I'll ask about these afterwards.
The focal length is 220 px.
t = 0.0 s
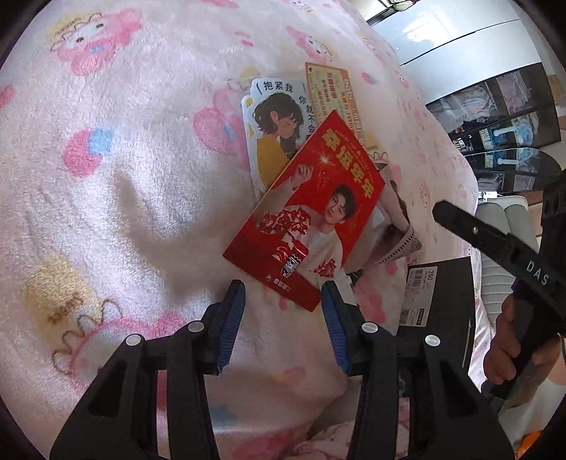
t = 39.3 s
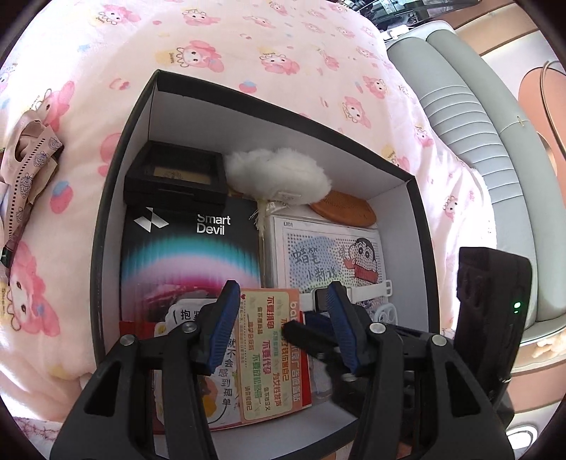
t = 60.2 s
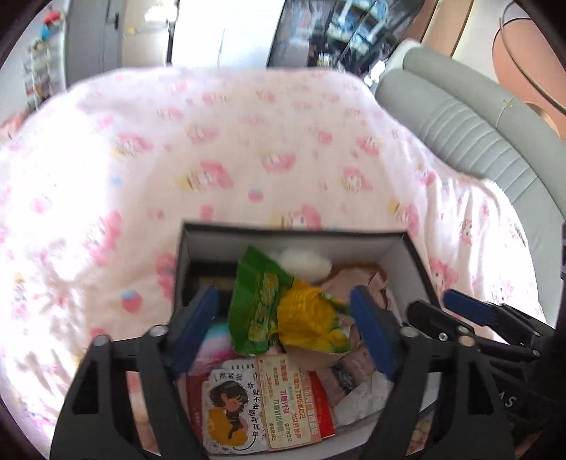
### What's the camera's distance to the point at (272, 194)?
389 millimetres.

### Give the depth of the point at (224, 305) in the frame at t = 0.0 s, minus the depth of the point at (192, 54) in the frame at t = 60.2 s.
-1077 millimetres.

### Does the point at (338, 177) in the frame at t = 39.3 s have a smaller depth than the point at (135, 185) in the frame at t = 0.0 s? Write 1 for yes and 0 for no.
0

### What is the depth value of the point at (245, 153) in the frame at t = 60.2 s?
448 millimetres.

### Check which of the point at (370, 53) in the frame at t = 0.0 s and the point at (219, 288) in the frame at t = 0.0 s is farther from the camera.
The point at (370, 53) in the frame at t = 0.0 s.

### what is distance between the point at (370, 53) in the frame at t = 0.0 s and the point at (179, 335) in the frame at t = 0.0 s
417 millimetres.

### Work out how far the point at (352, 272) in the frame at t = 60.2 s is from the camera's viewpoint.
274 millimetres.

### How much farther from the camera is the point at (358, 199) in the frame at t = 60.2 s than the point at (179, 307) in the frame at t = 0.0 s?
342 millimetres.

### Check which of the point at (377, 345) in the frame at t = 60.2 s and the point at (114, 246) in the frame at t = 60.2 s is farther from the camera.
The point at (114, 246) in the frame at t = 60.2 s.

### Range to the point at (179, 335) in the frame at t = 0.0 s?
66 millimetres.

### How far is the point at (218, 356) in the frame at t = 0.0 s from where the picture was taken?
63 millimetres.

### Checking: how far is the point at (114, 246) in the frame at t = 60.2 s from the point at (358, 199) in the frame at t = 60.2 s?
459 millimetres.

